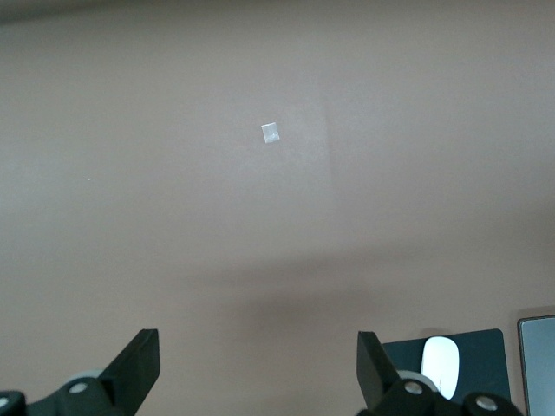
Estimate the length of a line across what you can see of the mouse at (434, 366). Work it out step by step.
Physical size: about 5.8 cm
Edge pixels: (421, 365), (458, 369)
Size in pixels = sqrt((458 - 421)^2 + (369 - 365)^2) = 37 px
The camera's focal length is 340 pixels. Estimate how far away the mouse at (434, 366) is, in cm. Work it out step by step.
Distance = focal length * physical size / size in pixels = 340 * 5.8 / 37 = 53.3 cm
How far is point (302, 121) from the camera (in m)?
0.549
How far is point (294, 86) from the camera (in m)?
0.545
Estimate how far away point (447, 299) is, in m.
0.555
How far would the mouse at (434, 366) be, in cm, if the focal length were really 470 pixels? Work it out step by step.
Distance = focal length * physical size / size in pixels = 470 * 5.8 / 37 = 73.7 cm
